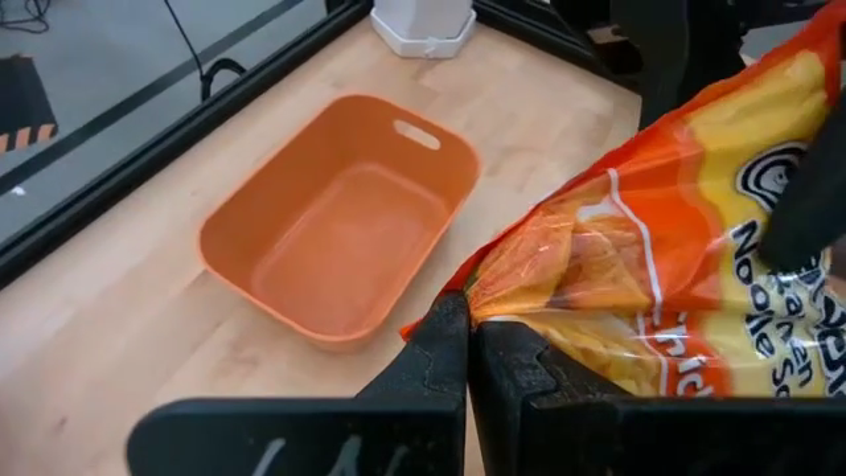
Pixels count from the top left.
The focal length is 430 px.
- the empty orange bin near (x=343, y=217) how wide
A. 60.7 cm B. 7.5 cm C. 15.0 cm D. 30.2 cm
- C
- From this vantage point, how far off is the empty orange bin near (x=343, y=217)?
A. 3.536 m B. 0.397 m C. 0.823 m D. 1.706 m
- B
